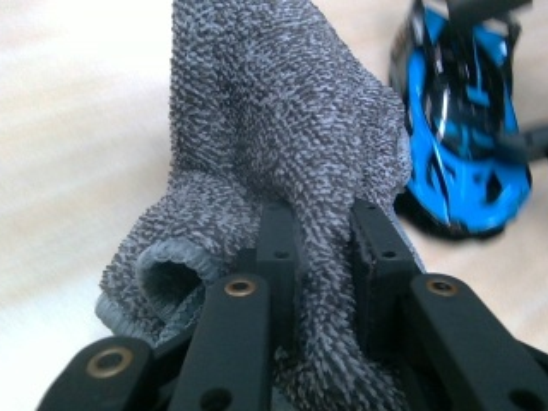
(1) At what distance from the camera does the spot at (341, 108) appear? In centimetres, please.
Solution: Roughly 9.1 centimetres.
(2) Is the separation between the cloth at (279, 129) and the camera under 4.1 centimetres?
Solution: No.
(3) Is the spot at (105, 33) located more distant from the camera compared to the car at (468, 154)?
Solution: Yes.
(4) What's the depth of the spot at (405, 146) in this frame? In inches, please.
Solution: Roughly 4.4 inches.
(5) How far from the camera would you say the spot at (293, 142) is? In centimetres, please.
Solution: Roughly 8.6 centimetres.
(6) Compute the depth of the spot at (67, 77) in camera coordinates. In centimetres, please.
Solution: Roughly 17.8 centimetres.
